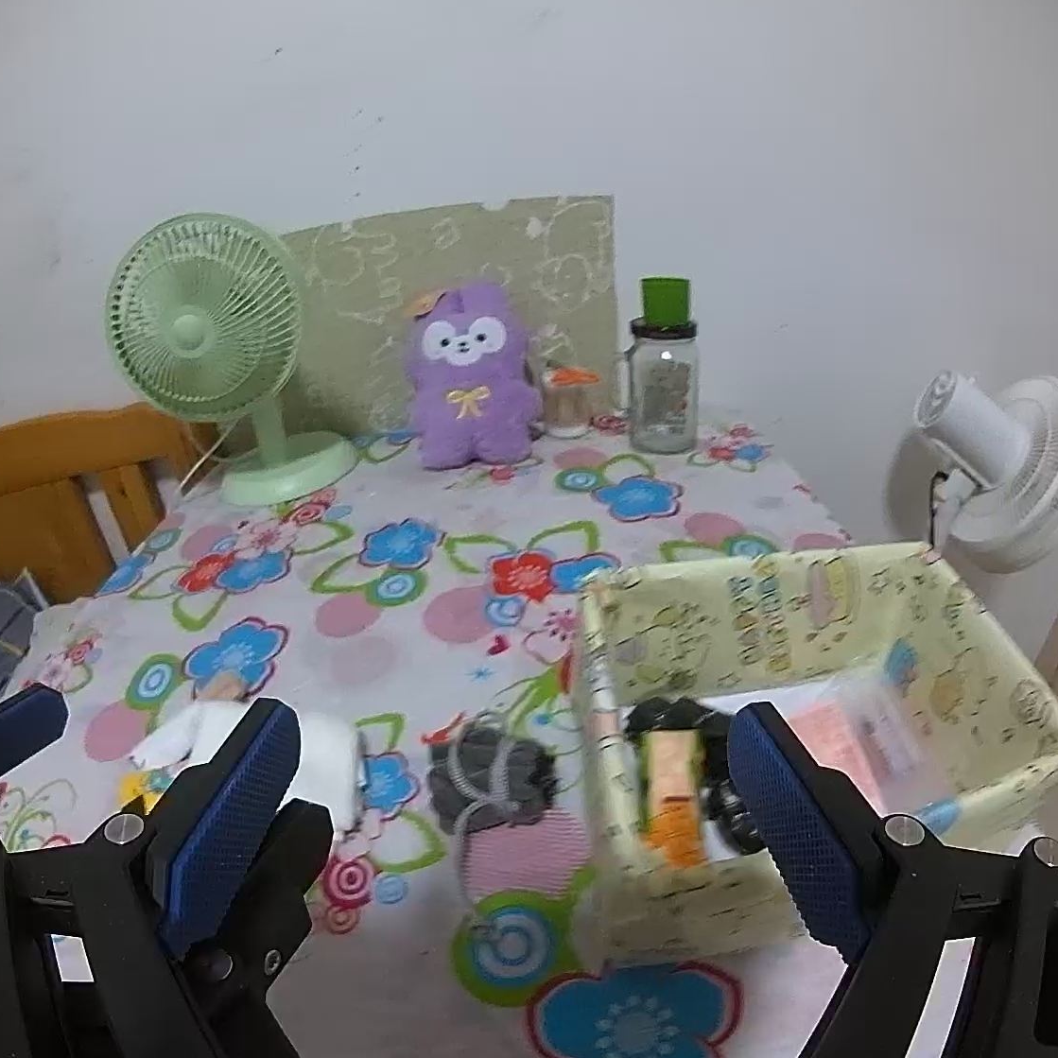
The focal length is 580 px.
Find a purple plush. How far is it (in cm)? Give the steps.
Pixel: (472, 397)
Edges: (410, 379), (524, 370)
Size in the image = √((524 − 410)² + (379 − 370)²) = 114 px
True size ≈ 12.6 cm
Depth = focal length × true size ÷ size in the image = 580 × 12.6 ÷ 114 = 64.1 cm
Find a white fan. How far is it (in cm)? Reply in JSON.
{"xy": [992, 492], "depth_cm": 56.8}
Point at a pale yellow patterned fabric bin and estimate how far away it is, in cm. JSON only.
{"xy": [777, 619], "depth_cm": 27.3}
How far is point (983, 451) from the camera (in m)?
0.550
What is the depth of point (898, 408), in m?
0.713
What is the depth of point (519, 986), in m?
0.191
